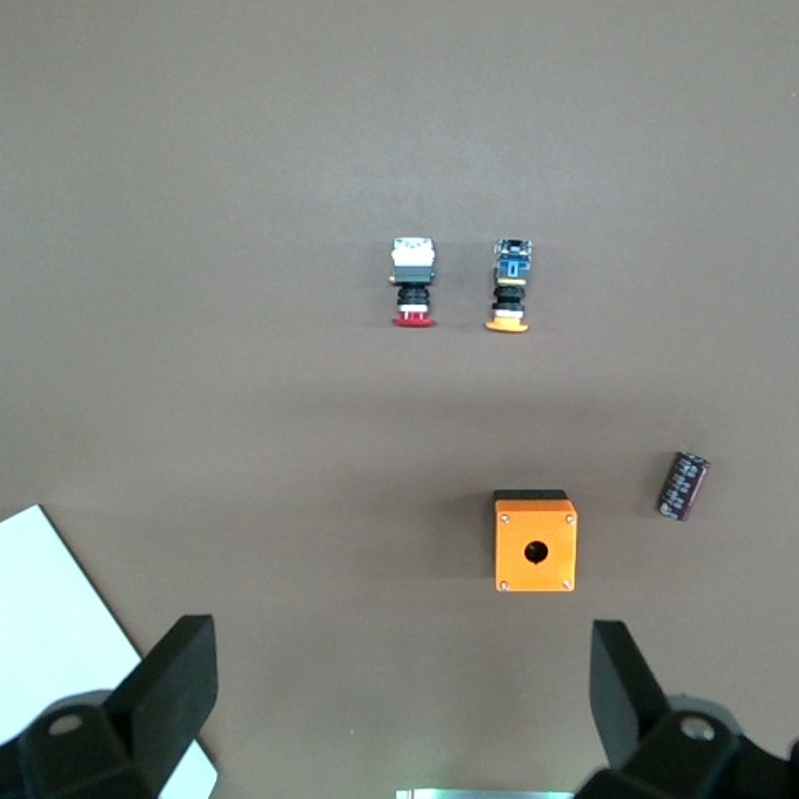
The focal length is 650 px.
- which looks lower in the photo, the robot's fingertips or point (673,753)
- In the photo, point (673,753) appears lower than the robot's fingertips.
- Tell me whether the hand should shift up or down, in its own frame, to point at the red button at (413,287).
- In the gripper's frame, pointing straight at the red button at (413,287) requires the gripper to move up.
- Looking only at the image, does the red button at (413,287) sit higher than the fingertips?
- Yes.
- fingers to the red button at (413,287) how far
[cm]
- The separation between the fingertips and the red button at (413,287) measures 44.7 cm.
